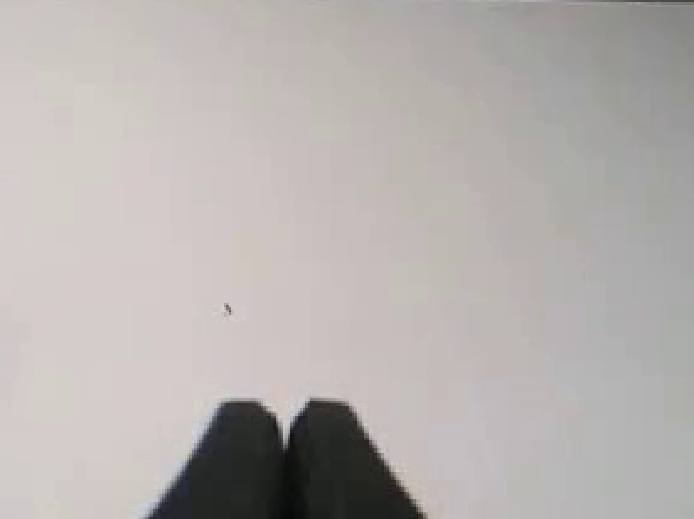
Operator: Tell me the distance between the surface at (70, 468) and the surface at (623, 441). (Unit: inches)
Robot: Looks like 6.7 inches.
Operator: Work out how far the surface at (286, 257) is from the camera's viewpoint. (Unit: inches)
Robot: It's roughly 18.0 inches from the lens.
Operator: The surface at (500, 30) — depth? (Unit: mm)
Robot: Somewhere near 645 millimetres.
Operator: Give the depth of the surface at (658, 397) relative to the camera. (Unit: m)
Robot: It's about 0.407 metres away.
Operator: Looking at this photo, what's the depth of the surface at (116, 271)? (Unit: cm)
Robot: I'd estimate 44.1 centimetres.
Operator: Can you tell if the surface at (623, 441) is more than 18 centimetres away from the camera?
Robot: yes
